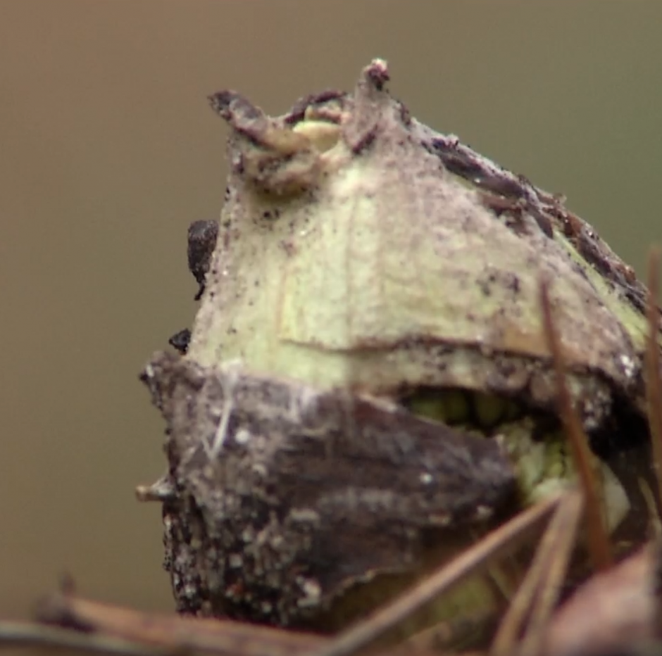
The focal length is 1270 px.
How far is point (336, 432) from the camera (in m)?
0.079
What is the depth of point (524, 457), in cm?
8.3
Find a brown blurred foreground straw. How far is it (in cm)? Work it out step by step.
Position in the image: (576, 443)
Endpoints: (540, 284), (606, 567)
Span in pixels = √((606 - 540)² + (567 - 284)²) = 291 px
Physical span ≈ 1.7 cm
Depth = focal length × physical span / span in pixels = 1270 × 1.7 / 291 = 7.4 cm
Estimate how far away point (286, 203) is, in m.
0.091
